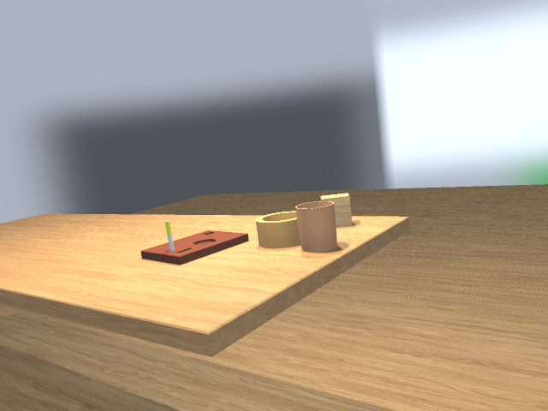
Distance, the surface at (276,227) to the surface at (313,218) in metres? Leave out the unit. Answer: 0.091
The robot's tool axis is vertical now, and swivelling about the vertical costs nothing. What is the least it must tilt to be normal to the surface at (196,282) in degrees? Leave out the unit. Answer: 0
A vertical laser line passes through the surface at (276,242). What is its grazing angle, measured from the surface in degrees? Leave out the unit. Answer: 0
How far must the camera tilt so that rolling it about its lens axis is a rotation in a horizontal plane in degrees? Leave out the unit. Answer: 81
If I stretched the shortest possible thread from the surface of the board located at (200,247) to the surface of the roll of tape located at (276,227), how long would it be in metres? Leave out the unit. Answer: 0.032
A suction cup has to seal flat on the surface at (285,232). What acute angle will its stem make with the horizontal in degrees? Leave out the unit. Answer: 0
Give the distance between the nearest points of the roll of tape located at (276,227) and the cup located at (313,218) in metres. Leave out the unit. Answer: 0.014
